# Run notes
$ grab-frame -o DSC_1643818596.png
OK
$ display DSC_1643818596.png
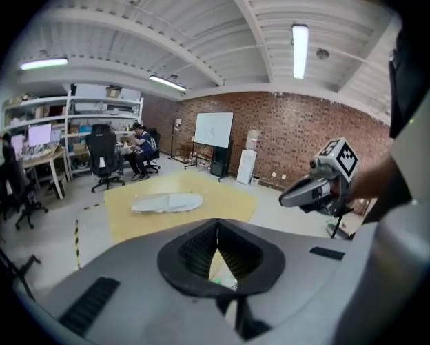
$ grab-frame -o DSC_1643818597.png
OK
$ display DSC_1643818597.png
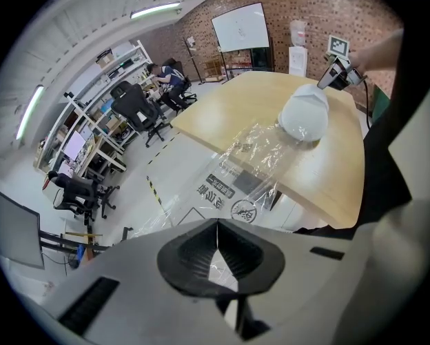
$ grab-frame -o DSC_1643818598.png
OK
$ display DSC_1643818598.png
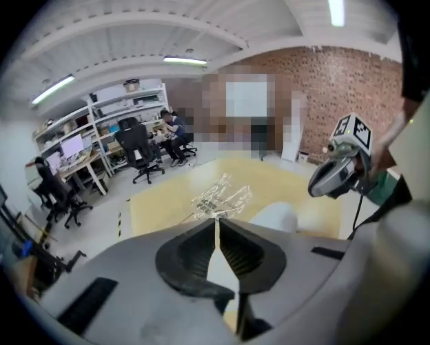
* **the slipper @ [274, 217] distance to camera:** 0.23 meters
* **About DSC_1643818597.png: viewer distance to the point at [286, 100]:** 0.25 meters
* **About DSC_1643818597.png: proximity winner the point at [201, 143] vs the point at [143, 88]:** The point at [201, 143]
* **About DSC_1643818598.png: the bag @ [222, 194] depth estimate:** 0.36 meters
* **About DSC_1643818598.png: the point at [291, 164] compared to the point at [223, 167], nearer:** The point at [223, 167]
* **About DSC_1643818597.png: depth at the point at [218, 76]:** 2.45 meters
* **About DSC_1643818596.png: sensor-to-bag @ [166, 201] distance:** 0.42 meters
